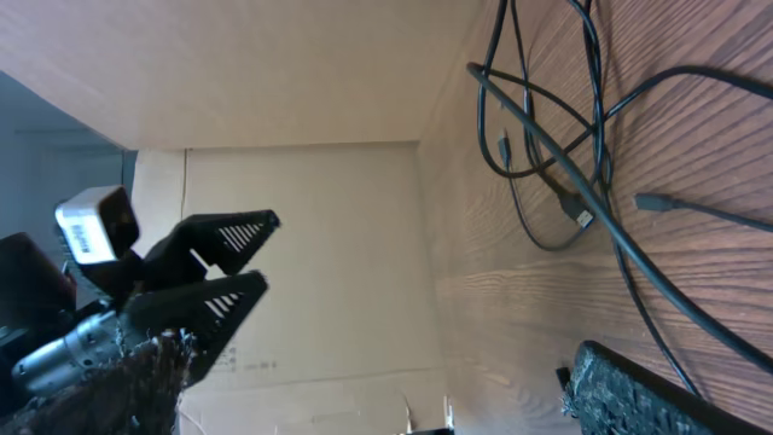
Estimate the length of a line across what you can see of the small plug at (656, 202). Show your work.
Physical size ≈ 2.9 cm
Edge pixels: (635, 202), (678, 202)
Size in pixels = 678 - 635 = 43 px
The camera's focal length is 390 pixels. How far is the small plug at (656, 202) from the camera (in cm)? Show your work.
Distance from the camera = focal length · physical size / size in pixels = 390 · 2.9 / 43 = 26.3 cm
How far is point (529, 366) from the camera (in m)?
0.51
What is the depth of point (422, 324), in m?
1.07
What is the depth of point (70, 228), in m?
0.24
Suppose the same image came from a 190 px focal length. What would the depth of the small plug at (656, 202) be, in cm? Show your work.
Distance from the camera = focal length · physical size / size in pixels = 190 · 2.9 / 43 = 12.8 cm
